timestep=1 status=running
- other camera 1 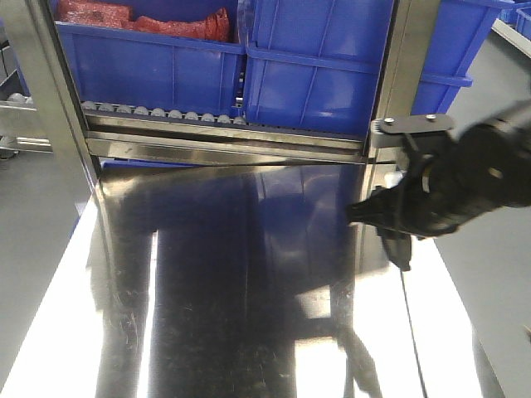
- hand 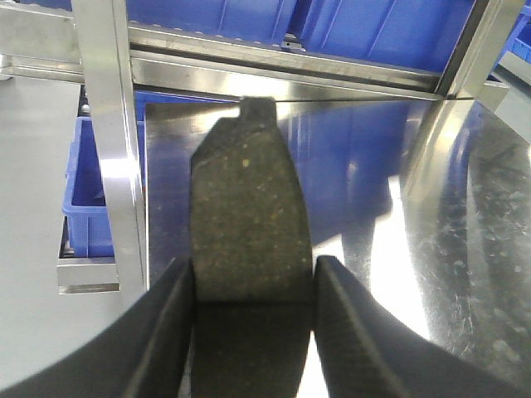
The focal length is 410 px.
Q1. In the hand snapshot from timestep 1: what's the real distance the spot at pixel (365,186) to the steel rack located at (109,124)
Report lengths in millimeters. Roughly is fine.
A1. 387 millimeters

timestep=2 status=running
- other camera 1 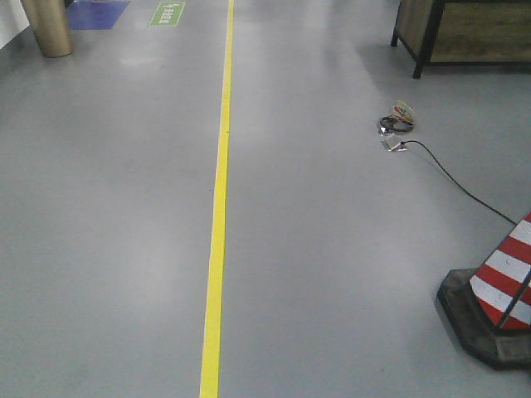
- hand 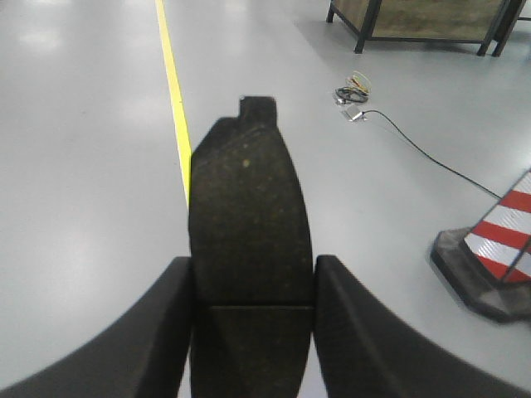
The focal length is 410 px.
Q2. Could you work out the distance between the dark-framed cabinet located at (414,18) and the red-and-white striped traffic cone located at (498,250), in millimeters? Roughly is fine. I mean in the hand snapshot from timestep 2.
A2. 2177 millimeters

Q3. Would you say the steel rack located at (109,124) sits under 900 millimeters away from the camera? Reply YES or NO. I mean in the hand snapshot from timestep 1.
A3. YES

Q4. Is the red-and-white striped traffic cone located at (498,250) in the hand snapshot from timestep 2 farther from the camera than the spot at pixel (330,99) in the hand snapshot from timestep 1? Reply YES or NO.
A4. YES

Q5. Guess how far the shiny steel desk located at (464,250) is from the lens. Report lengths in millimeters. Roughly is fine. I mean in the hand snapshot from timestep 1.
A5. 457 millimeters

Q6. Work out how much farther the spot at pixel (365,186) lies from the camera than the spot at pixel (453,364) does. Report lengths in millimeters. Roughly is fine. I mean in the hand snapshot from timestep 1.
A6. 458 millimeters

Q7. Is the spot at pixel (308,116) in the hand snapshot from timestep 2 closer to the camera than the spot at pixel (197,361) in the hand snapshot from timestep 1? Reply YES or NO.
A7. NO

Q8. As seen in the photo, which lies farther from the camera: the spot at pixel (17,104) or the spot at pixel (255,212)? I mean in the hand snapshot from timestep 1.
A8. The spot at pixel (17,104)

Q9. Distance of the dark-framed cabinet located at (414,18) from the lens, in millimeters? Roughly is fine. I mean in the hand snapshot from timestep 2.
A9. 2971 millimeters

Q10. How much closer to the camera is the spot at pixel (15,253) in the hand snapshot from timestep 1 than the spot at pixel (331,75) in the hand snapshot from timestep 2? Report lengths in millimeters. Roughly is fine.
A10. 1359 millimeters

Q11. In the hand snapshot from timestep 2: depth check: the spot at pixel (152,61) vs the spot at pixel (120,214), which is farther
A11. The spot at pixel (152,61)

